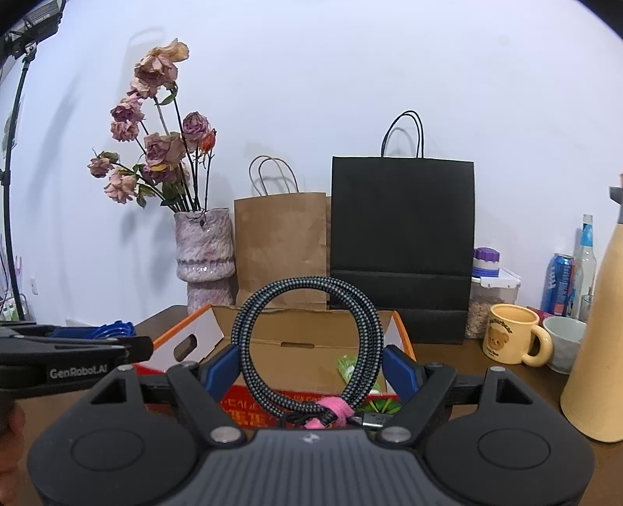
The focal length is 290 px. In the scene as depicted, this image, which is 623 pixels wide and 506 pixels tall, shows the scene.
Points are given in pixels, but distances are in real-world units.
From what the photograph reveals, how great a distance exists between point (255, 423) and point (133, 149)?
0.820 metres

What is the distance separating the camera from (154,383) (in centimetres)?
8.2

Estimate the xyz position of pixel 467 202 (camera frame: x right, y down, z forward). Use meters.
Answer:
(0.261, -0.133, 0.427)

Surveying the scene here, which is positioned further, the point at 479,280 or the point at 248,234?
the point at 248,234

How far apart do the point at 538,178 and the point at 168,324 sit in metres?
0.896

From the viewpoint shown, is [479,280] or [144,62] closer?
[144,62]

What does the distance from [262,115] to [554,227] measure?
0.723m

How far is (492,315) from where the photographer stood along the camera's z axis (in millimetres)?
419

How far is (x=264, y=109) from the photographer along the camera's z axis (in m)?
0.571

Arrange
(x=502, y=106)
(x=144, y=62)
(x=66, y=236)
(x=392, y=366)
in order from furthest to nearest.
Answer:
(x=66, y=236), (x=502, y=106), (x=144, y=62), (x=392, y=366)

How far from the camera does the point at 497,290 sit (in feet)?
1.493

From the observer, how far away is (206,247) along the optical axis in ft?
1.834

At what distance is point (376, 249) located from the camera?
48.7 centimetres

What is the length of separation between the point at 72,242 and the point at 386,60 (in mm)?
1200

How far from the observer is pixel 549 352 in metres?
0.327

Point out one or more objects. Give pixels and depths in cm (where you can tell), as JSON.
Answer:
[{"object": "can", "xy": [559, 284], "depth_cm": 46.5}, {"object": "grey bowl", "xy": [565, 343]}, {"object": "tall beige vessel", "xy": [602, 339]}, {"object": "bottle", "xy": [586, 257]}, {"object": "coiled black-and-grey braided cable", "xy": [308, 311]}, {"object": "pink tie", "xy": [340, 408]}]

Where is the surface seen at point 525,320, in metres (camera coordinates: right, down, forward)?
(0.382, 0.071, 0.414)

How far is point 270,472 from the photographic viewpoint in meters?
0.045
